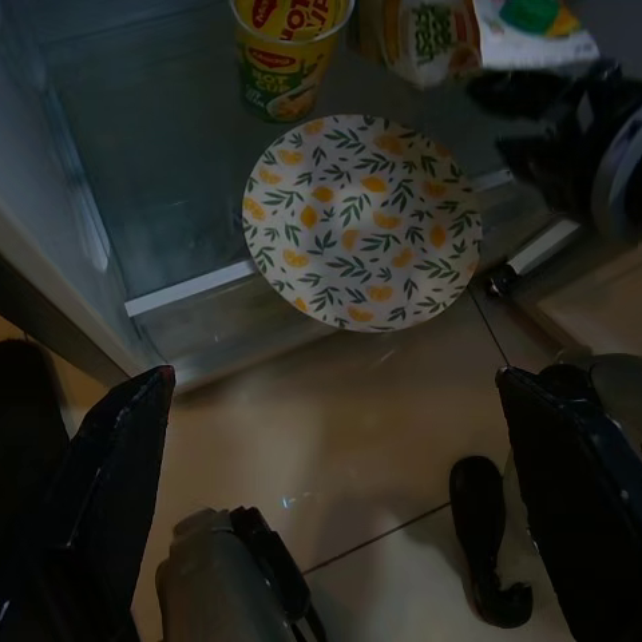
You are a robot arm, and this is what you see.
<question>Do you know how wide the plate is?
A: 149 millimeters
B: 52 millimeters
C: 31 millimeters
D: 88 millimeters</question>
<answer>A</answer>
